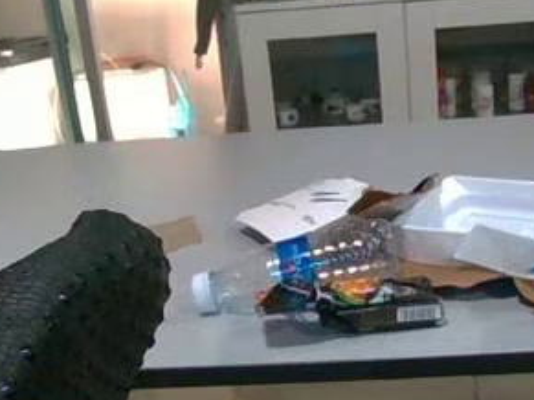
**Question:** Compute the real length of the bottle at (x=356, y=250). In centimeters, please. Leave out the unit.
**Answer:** 14.7

